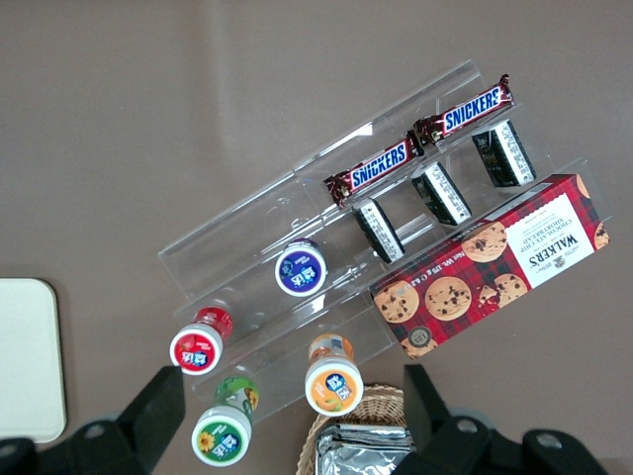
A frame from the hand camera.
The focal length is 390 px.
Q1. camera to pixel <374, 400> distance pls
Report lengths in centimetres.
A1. 61.4 cm

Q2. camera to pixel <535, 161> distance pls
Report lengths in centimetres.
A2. 57.0 cm

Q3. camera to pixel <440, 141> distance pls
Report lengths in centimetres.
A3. 44.7 cm

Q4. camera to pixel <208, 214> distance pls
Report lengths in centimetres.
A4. 57.1 cm

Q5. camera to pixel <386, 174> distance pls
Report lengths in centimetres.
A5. 44.7 cm

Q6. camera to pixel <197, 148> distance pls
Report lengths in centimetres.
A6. 56.3 cm

